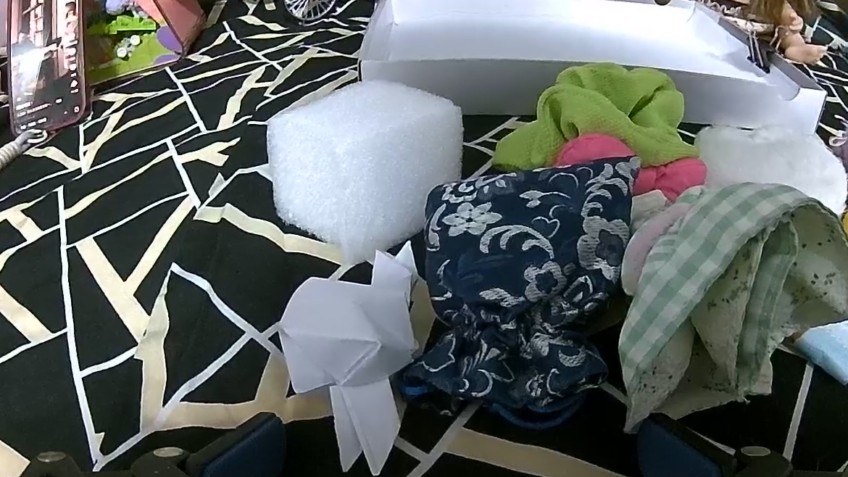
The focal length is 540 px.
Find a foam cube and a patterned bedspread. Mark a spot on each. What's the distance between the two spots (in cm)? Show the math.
Foam cube: pixel (367, 167), depth ≈ 18.6 cm
Patterned bedspread: pixel (70, 283), depth ≈ 19.8 cm
Offset in the image plane ≈ 14.9 cm
Depth offset = 19.8 - 18.6 = 1.2 cm
Straight-line distance = √(offset in the image plane² + depth offset²) = √(14.9² + 1.2²) = 14.9 cm
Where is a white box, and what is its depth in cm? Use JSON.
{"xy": [585, 43], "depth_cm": 39.9}
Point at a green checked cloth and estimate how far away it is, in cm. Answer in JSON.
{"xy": [737, 290], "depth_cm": 10.6}
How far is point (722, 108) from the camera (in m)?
0.293
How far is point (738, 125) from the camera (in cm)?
30.1
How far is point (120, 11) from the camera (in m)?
0.370
